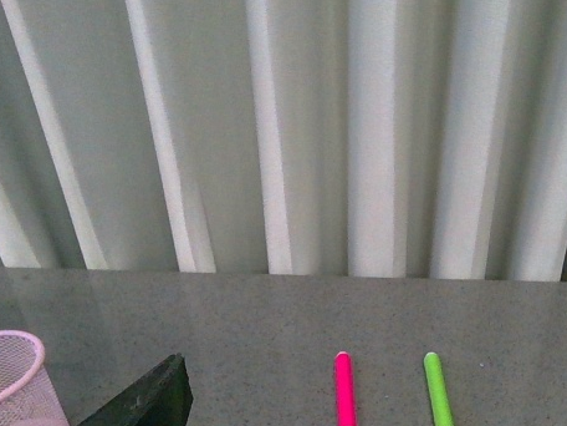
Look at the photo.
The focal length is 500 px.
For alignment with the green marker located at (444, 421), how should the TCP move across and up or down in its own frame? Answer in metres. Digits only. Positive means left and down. -0.077, 0.262
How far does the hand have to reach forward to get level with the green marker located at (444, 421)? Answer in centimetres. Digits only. 22.2
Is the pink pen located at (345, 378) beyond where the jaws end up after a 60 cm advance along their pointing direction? No
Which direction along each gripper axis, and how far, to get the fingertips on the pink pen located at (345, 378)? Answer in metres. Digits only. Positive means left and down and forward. 0.008, 0.263, 0.276
